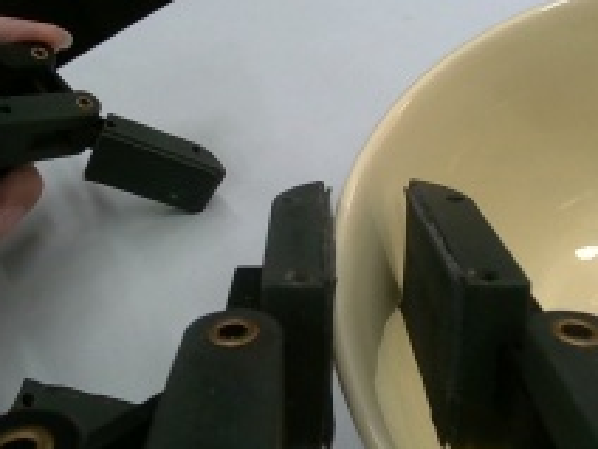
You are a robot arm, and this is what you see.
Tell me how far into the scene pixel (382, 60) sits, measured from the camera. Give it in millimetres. roughly 230 mm
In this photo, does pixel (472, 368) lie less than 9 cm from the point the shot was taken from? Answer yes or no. yes
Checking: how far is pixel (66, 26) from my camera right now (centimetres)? roughly 102.7 cm
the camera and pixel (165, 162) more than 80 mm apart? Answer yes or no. yes
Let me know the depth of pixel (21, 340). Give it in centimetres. roughly 19.5 cm
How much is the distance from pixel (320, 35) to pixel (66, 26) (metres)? roughly 0.907 m
